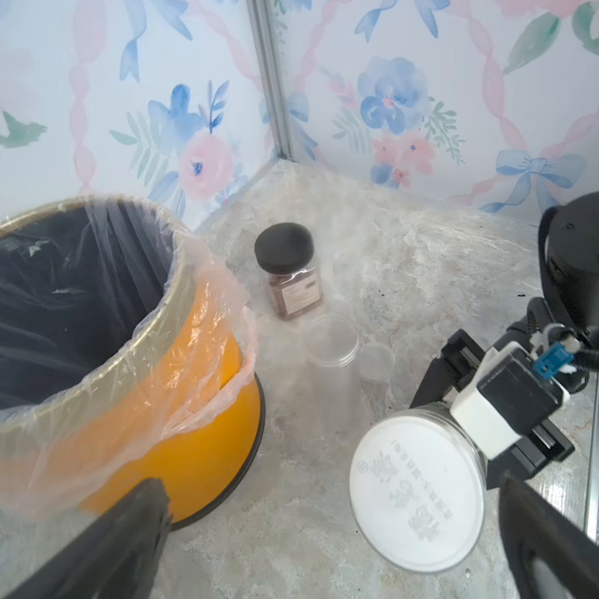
<question>If the arm is centered on the black lid located at [283, 245] and needs to be centered on the plastic liner, does it move right or left in the camera view?
(A) right (B) left</question>
<answer>(B)</answer>
<question>Which would a tape measure from the camera show a bigger reading for, the small whitish lid located at [417, 481] or the plastic liner?
(A) the small whitish lid (B) the plastic liner</question>
<answer>(B)</answer>
<question>Swiping the plastic liner away from the gripper: right or left, from the camera's view?
(A) right (B) left</question>
<answer>(B)</answer>
<question>Which of the plastic liner or the black lid located at [283, 245] sits with a smaller gap to the image's lower border?
(A) the black lid (B) the plastic liner</question>
<answer>(B)</answer>
<question>If the camera pans left, will the small whitish lid located at [417, 481] drift toward the middle of the frame?
(A) yes (B) no</question>
<answer>(B)</answer>
<question>If the small whitish lid located at [417, 481] is ranked as more distant from the camera than the plastic liner, is that ranking wrong or correct?
(A) wrong (B) correct</question>
<answer>(A)</answer>
